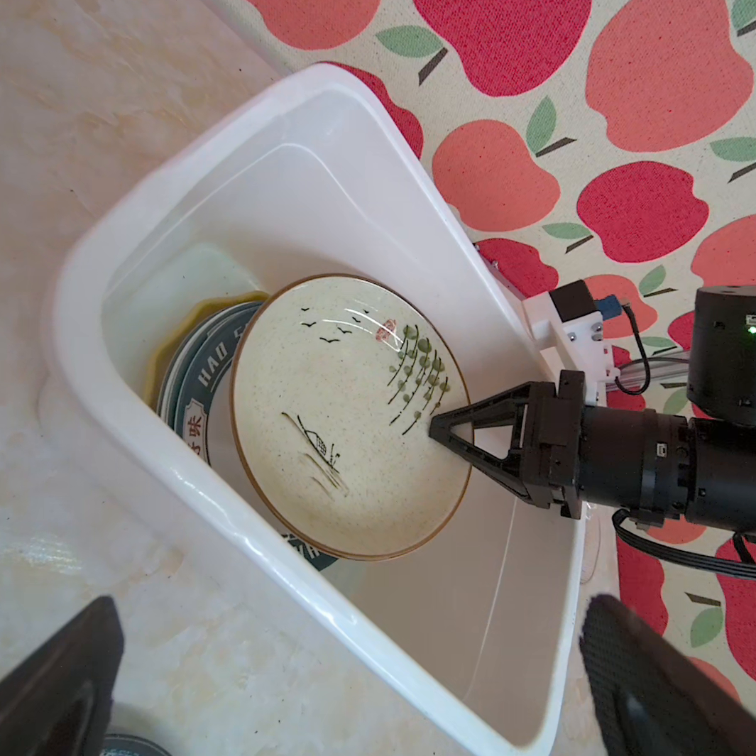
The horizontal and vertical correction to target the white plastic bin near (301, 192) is 3.7cm left and 2.9cm up.
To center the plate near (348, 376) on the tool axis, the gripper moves 0.5cm left and 6.9cm down.
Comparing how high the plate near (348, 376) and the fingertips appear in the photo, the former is higher.
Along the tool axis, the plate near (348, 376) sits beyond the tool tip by 20.6cm.
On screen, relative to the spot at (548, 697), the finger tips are higher.
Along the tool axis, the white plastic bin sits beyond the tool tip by 27.0cm.
